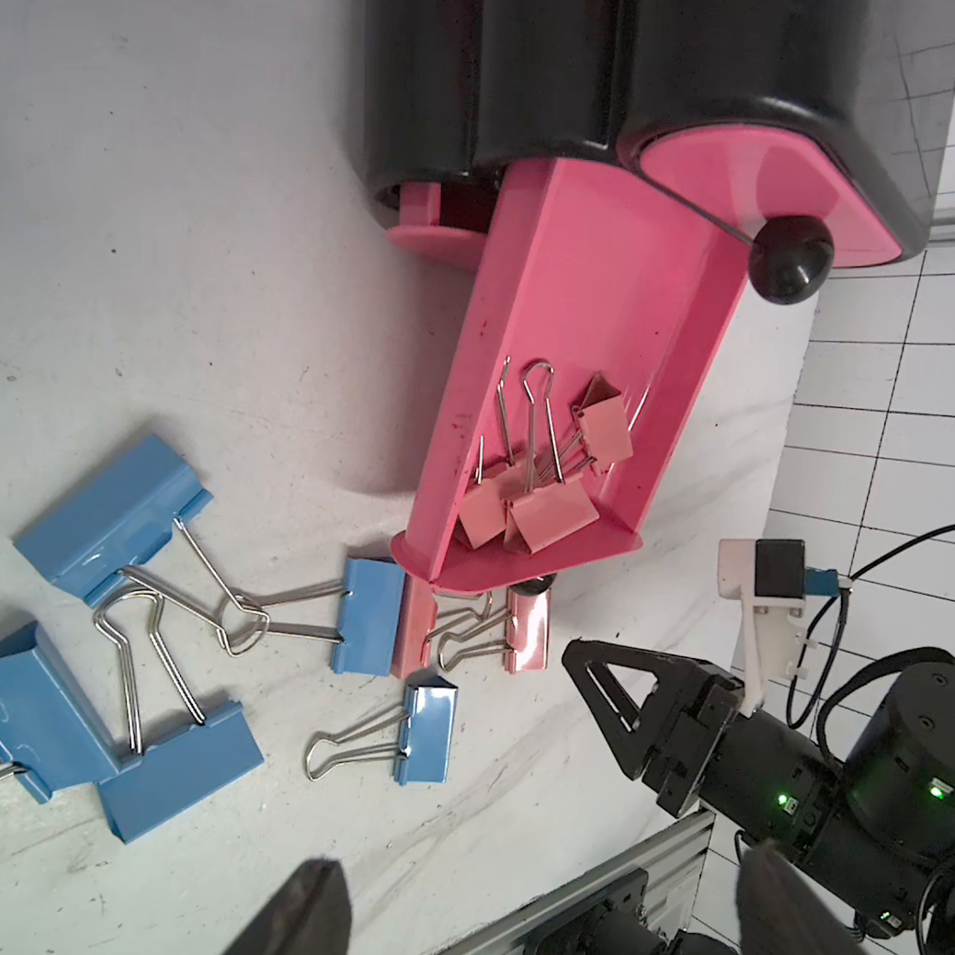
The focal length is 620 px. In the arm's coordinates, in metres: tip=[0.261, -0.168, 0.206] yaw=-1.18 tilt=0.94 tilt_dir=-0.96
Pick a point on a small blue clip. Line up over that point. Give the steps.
Small blue clip: at (105, 531)
Spot straight below the gripper: (73, 593)
Error right in the picture ≈ 0.011 m
Error up in the picture ≈ 0.018 m
Picture right, in the arm's axes = (cos(yaw), sin(yaw)) = (cos(-1.18), sin(-1.18)) = (0.381, -0.925)
Picture up, in the arm's axes = (-sin(yaw), cos(yaw)) = (0.925, 0.381)
Move = error right × picture right + error up × picture up = 0.011 × (0.381, -0.925) + 0.018 × (0.925, 0.381) = (0.021, -0.003) m
New position = tip + move = (0.261, -0.168) + (0.021, -0.003) = (0.282, -0.171) m
Distance to move = √(0.021² + (-0.003)²) = 0.021 m
Lined up to begin with (within 0.02 m)? 0.021 ≥ 0.02, so no
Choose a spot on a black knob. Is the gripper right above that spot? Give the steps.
Black knob: at (791, 244)
Spot straight below the gripper: (73, 593)
Error right in the picture ≈ 0.194 m
Error up in the picture ≈ 0.103 m
Picture right, in the arm's axes = (cos(yaw), sin(yaw)) = (cos(-1.18), sin(-1.18)) = (0.381, -0.925)
Picture up, in the arm's axes = (-sin(yaw), cos(yaw)) = (0.925, 0.381)
Move = error right × picture right + error up × picture up = 0.194 × (0.381, -0.925) + 0.103 × (0.925, 0.381) = (0.169, -0.140) m
New position = tip + move = (0.261, -0.168) + (0.169, -0.140) = (0.430, -0.308) m
Distance to move = √(0.169² + (-0.140)²) = 0.219 m
Lined up (within 0.02 m)? 0.219 ≥ 0.02, so no
